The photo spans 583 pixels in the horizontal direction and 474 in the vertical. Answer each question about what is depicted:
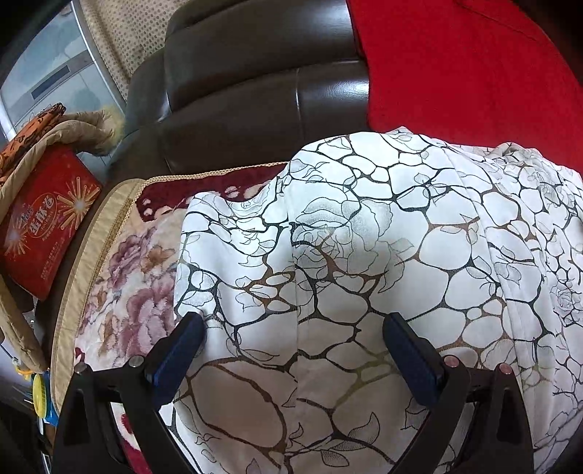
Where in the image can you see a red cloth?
(473, 73)

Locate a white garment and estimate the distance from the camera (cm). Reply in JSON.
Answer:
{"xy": [365, 237], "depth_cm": 13.6}

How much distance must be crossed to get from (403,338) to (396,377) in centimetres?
2.4

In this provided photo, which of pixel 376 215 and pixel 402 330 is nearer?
pixel 402 330

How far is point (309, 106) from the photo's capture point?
29.7cm

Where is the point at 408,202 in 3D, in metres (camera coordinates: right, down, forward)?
(0.075, -0.030, 0.127)

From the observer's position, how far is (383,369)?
0.094m

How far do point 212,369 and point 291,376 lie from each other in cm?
4.2

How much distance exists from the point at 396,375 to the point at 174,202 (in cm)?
38.7

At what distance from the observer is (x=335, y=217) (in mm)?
144

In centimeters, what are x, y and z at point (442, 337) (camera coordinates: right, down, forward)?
(7.6, 4.3, 8.8)

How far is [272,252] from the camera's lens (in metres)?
0.165

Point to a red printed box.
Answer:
(40,218)

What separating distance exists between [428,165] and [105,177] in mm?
629

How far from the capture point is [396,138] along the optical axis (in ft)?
0.486

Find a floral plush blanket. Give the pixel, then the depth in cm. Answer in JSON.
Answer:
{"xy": [130, 277], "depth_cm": 25.2}

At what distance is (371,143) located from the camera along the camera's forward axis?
0.147m

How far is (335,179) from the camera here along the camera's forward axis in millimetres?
147

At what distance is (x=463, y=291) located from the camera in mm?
92

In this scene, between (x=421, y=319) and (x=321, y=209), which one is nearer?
(x=421, y=319)

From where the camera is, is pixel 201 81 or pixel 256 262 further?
pixel 201 81
